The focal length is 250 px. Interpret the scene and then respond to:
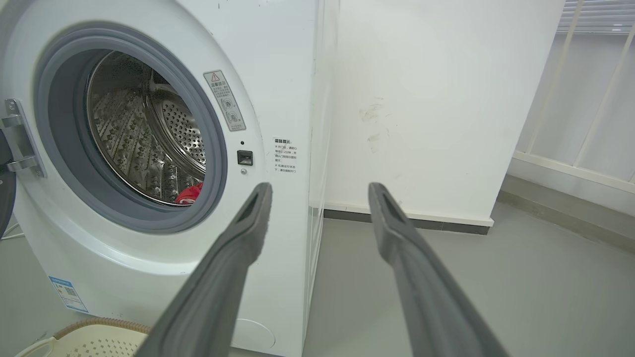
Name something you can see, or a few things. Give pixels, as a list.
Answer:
- white railing (601, 108)

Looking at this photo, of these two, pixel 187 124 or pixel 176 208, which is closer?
pixel 176 208

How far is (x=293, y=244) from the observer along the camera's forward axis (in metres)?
0.392

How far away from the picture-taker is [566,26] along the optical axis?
1019 millimetres

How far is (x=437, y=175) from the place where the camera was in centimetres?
92.5

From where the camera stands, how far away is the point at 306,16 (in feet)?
0.864

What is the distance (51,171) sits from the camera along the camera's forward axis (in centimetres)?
42.8

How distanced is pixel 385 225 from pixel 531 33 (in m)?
0.997

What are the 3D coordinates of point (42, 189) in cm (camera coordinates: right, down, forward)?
(-52.6, 2.6, 44.5)

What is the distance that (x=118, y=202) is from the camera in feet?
1.531

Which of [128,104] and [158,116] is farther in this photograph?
[158,116]

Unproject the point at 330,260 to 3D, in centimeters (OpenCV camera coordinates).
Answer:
(4.9, 29.4, 84.6)

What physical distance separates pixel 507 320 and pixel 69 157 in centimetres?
109.6

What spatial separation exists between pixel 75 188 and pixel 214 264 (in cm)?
55.0

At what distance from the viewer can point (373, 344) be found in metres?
0.587

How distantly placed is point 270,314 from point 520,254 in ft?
3.164

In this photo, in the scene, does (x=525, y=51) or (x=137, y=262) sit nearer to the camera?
(x=137, y=262)

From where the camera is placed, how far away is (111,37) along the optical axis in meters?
0.315
